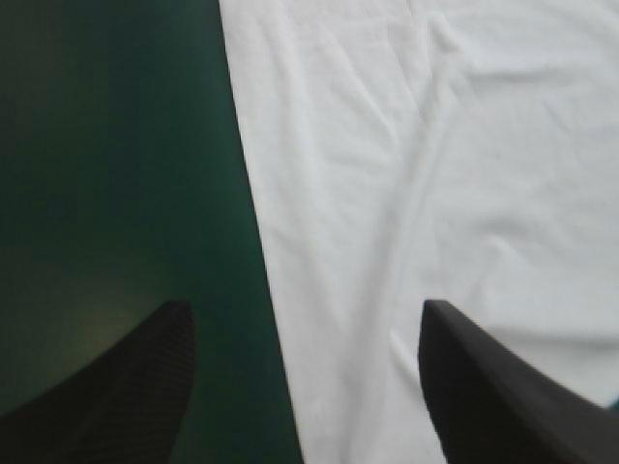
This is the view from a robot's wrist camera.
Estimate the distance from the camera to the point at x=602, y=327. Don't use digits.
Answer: Thirty-one centimetres
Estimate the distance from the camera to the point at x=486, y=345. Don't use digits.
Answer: Nine centimetres
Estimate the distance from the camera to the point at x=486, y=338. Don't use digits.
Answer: Ten centimetres
